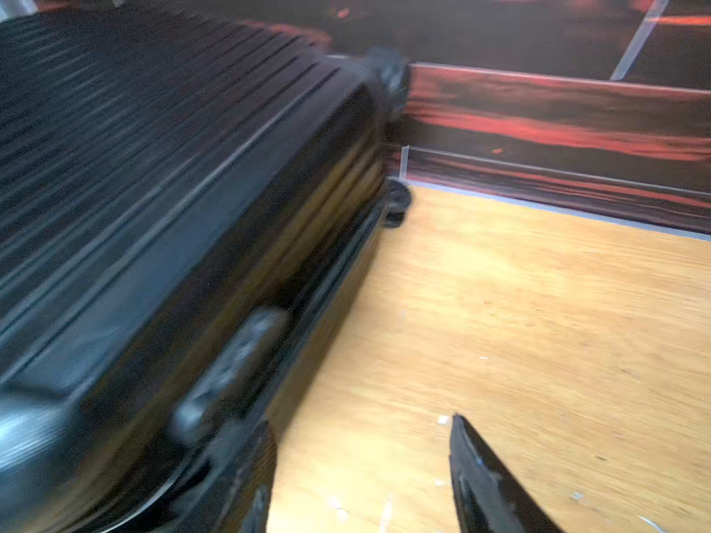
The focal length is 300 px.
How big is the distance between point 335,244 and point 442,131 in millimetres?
289

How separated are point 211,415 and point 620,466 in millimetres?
329

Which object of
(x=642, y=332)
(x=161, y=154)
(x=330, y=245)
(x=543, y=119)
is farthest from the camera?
(x=543, y=119)

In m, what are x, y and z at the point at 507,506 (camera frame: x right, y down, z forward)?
(0.031, 0.045, 0.061)

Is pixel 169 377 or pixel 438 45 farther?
pixel 438 45

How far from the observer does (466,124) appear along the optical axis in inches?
16.52

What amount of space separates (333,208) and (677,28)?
38.3 cm

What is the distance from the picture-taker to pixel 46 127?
0.550 ft

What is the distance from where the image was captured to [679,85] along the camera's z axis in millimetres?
326

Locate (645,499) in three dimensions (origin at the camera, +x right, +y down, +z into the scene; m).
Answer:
(0.232, 0.174, 0.245)

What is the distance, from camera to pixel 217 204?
0.145 meters

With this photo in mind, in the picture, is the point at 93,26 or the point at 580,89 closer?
the point at 93,26

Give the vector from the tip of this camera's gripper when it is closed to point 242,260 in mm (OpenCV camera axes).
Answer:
(-56, -53, 55)

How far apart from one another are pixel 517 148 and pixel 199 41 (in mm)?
399

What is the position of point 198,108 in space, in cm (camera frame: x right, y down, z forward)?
(-10.0, -9.4, 18.7)

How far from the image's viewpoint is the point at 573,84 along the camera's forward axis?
35.2 centimetres

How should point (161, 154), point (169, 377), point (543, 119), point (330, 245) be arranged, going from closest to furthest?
point (169, 377)
point (161, 154)
point (330, 245)
point (543, 119)

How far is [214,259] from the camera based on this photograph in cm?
13.7

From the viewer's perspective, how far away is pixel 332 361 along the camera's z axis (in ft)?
1.015

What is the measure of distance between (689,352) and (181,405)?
0.471 m

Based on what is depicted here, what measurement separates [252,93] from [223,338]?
153 millimetres

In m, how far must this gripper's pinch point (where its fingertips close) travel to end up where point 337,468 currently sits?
0.193

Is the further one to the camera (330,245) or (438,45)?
(438,45)

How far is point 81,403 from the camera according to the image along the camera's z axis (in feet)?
0.339

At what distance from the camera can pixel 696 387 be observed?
0.299 m

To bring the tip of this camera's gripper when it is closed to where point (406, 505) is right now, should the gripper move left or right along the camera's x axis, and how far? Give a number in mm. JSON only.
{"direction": "right", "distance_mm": 41}

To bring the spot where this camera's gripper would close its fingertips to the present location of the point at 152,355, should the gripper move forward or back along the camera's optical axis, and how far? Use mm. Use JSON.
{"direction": "forward", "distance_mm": 26}
